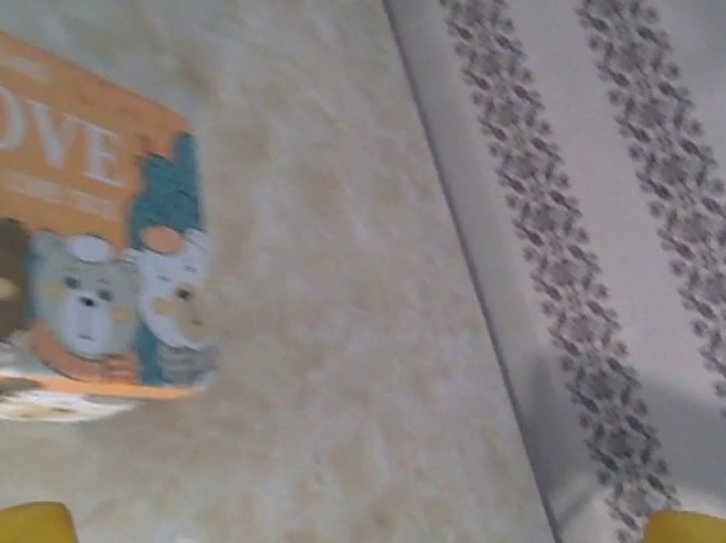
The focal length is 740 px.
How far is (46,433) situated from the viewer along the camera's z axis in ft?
1.018

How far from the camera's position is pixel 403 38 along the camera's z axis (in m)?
0.853

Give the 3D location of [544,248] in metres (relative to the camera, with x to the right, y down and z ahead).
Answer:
(0.189, -0.024, 0.775)

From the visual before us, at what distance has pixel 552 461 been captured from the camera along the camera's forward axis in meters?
0.769

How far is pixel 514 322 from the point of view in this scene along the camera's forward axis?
2.596ft

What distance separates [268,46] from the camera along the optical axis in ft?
1.848

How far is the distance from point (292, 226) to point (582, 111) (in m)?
0.385

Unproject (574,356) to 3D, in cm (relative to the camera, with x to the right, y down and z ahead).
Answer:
(21.6, 8.6, 75.9)

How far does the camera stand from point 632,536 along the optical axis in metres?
0.730

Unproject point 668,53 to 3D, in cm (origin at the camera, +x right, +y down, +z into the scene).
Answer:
(29.2, -20.9, 70.9)

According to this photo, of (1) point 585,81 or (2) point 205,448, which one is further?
(1) point 585,81

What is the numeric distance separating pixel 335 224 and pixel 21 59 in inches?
12.31

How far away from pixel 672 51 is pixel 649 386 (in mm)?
323

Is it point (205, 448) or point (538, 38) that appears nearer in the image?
point (205, 448)

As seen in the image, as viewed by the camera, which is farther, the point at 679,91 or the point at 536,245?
the point at 536,245

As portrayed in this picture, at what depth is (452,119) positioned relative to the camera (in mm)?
824

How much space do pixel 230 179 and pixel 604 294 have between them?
1.420 ft

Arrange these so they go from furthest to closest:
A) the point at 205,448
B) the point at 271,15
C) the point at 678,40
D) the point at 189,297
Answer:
the point at 678,40 > the point at 271,15 > the point at 205,448 > the point at 189,297

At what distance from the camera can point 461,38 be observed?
817 millimetres

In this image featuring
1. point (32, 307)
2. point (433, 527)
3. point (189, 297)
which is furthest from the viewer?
point (433, 527)

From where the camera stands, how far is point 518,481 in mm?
678

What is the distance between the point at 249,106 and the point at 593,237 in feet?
1.304

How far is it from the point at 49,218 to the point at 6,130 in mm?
34
